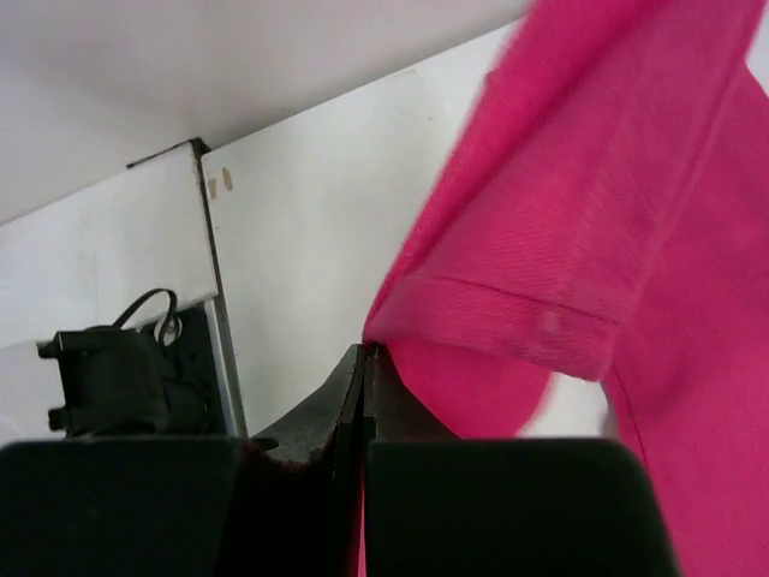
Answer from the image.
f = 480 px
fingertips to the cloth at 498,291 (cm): 4
